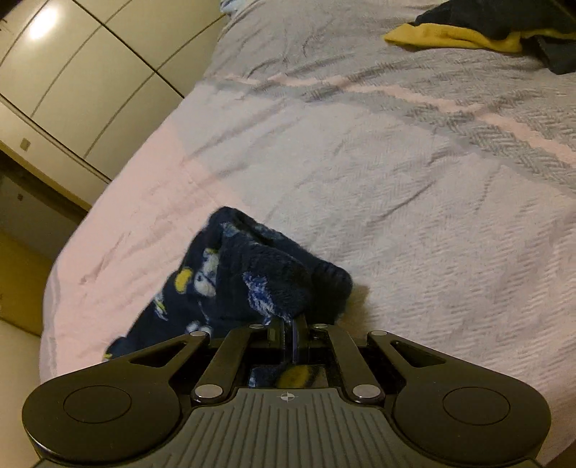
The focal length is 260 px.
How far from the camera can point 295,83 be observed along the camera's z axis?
395 millimetres

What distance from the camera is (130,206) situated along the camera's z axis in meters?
0.577

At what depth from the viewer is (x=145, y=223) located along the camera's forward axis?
0.476m

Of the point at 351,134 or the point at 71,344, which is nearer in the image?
the point at 351,134

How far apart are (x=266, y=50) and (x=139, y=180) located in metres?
0.473

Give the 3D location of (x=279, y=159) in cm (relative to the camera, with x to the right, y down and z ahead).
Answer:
(-0.3, -11.1, 31.9)

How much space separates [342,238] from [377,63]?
0.289 meters

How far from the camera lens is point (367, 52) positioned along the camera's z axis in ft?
1.069

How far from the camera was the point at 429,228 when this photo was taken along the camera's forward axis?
7.15 inches

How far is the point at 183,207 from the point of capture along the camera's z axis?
0.408 m

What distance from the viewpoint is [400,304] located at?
0.561 ft

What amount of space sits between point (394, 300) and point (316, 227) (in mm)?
98

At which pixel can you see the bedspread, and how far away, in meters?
(414,202), 0.196 meters

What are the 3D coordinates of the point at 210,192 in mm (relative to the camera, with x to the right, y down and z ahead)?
(-107, -83, 380)

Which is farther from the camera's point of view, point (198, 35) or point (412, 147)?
point (198, 35)

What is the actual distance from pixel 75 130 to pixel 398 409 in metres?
2.015

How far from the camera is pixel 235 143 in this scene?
1.330 ft

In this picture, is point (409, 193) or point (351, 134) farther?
point (351, 134)
